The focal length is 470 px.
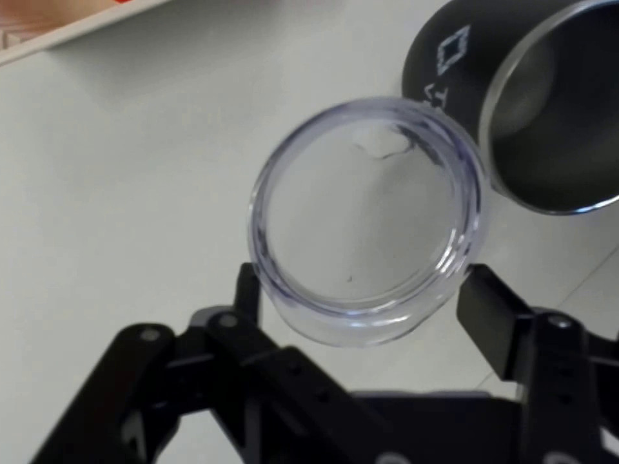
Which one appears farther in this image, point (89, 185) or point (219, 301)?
point (219, 301)

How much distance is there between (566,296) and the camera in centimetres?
37.8

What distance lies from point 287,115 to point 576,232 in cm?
22.5

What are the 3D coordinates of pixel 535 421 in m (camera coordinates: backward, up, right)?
(-0.081, -0.031, 0.037)

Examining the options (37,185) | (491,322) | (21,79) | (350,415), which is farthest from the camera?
(37,185)

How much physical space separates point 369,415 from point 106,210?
245 millimetres

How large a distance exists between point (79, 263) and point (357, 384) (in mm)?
231

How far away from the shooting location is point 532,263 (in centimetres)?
35.6

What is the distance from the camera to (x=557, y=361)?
0.333 feet

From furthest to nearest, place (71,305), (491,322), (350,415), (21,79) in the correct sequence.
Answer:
(71,305) → (21,79) → (491,322) → (350,415)

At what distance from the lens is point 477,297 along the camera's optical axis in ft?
0.507

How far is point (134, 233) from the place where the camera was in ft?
0.950

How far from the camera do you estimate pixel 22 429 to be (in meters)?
0.350

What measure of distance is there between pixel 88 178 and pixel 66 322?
0.356 ft

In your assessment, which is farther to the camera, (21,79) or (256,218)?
(21,79)

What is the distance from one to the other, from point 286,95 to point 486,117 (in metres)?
0.124

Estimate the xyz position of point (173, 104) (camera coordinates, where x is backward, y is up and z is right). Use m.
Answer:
(-0.258, 0.071, -0.076)

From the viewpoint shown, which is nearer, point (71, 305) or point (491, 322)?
point (491, 322)

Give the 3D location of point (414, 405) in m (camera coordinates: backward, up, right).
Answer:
(-0.095, -0.034, 0.021)

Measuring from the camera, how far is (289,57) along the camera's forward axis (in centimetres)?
25.8

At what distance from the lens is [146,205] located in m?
0.282

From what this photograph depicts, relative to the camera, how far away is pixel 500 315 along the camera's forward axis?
0.456ft

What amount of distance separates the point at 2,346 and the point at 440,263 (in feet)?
0.991
